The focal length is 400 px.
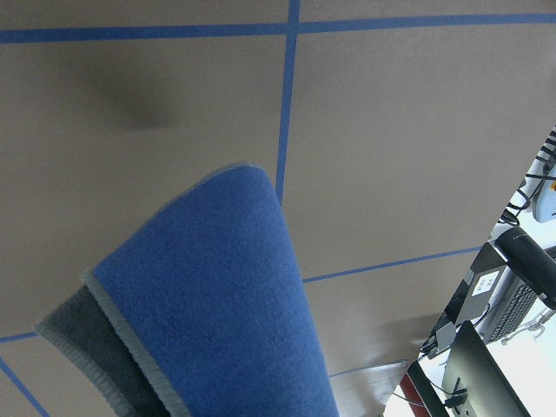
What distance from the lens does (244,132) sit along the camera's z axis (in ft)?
1.404

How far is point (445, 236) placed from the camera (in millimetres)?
676

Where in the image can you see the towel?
(218, 322)

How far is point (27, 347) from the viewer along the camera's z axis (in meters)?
0.565

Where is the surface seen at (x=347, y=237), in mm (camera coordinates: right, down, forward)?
(102, 40, 602)

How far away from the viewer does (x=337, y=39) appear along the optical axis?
1.269 ft

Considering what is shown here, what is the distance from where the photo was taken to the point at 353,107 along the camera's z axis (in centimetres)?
44.5

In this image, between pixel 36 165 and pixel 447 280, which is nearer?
pixel 36 165

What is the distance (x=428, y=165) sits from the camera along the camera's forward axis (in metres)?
0.545

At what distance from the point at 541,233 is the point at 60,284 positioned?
3.295 feet

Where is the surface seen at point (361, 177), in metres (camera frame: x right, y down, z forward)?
(0.108, -0.043, 0.524)

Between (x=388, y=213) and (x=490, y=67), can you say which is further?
(x=388, y=213)

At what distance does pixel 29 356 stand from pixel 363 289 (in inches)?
20.99

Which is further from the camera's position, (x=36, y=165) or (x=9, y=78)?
(x=36, y=165)

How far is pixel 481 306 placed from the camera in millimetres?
1006

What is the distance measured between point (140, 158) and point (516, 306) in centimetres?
117.8

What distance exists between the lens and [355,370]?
3.172ft

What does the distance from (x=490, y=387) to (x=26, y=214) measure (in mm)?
893
